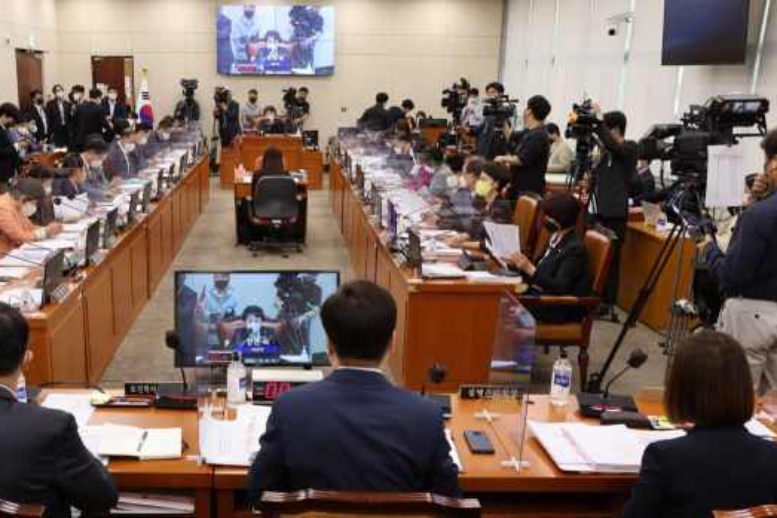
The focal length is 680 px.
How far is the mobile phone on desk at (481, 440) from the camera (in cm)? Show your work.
Edge pixels: (463, 431), (494, 452)
True size ≈ 11.7 cm
Size in pixels = √((494 − 463)² + (452 − 431)²) = 37 px
Depth = focal length × true size / size in pixels = 680 × 11.7 / 37 = 215.0 cm
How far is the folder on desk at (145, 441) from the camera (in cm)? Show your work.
Edge pixels: (100, 440), (182, 445)
True size ≈ 25.1 cm
Size in pixels = √((182 − 100)² + (445 − 440)²) = 82 px
Depth = focal length × true size / size in pixels = 680 × 25.1 / 82 = 208.1 cm
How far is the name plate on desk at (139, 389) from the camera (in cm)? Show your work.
Edge pixels: (124, 389), (157, 389)
True size ≈ 11.9 cm
Size in pixels = 157 − 124 = 33 px
Depth = focal length × true size / size in pixels = 680 × 11.9 / 33 = 245.2 cm
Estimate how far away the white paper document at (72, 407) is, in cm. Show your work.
Edge pixels: (49, 393), (89, 417)
True size ≈ 16.5 cm
Size in pixels = √((89 − 49)² + (417 − 393)²) = 47 px
Depth = focal length × true size / size in pixels = 680 × 16.5 / 47 = 238.7 cm
